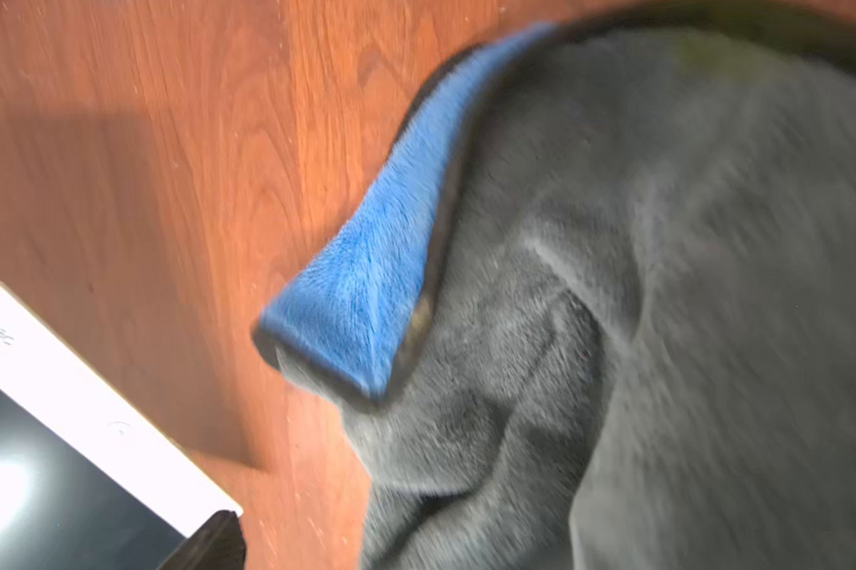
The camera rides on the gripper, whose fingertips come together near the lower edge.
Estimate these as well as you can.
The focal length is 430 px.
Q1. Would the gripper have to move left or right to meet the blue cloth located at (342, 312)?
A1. Left.

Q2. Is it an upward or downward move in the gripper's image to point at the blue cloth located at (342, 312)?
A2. Up.

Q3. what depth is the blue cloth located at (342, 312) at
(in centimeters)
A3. 15.5 centimeters.

